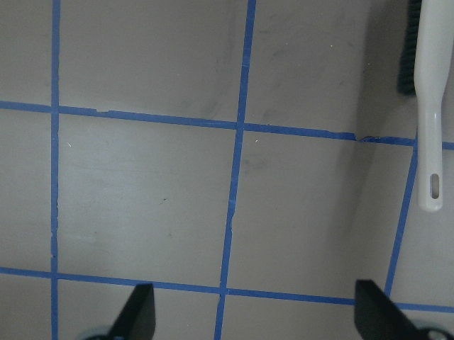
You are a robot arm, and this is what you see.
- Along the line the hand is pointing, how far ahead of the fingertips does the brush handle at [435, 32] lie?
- about 0.219 metres
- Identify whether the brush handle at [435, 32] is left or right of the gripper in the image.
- right
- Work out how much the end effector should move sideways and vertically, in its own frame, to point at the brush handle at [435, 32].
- 0.212 metres right, 0.188 metres up
